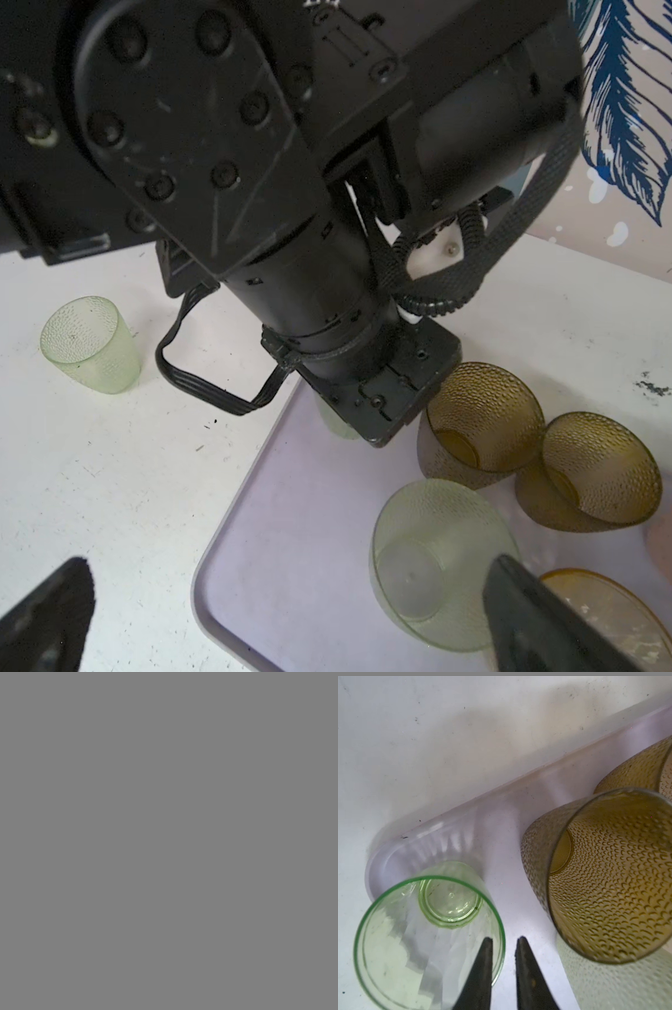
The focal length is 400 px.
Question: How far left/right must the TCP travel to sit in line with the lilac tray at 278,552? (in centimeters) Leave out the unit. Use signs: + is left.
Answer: +0.7

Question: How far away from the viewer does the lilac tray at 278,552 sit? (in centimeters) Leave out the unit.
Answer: 32.8

